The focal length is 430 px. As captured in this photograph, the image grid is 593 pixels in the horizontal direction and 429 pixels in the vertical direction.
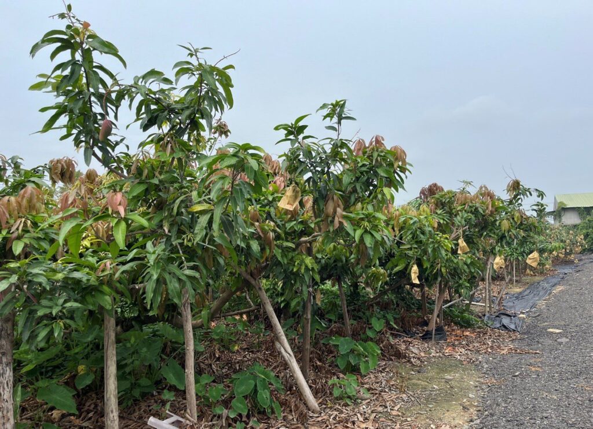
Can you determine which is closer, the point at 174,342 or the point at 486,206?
the point at 174,342

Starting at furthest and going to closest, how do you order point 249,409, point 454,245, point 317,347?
1. point 454,245
2. point 317,347
3. point 249,409

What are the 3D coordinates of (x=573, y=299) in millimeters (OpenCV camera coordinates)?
(5525, 1701, 8641)

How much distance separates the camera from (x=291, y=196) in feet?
8.68

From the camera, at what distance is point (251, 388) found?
291 cm

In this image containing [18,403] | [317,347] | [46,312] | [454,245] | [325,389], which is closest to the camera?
[46,312]

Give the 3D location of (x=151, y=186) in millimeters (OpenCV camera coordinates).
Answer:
(-784, -153, 2338)

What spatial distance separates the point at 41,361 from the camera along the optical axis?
274 centimetres

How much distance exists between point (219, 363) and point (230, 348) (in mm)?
286

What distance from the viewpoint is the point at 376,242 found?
9.70 ft

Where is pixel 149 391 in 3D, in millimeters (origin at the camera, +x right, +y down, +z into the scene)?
(-991, 1193, 2920)

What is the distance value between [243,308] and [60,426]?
7.18 ft

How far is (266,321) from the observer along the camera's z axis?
15.7 ft

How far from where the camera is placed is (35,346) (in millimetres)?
1928

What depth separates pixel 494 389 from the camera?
3.75 metres

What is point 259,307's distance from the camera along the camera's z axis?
4.07 m

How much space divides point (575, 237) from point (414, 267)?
716 inches

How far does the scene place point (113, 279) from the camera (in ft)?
6.66

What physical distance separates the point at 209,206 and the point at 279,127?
0.83 m

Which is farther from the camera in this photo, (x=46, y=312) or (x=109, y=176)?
(x=109, y=176)

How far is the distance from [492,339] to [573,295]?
4.89m

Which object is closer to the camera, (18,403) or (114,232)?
(114,232)

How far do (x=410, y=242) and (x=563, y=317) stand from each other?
4.05m
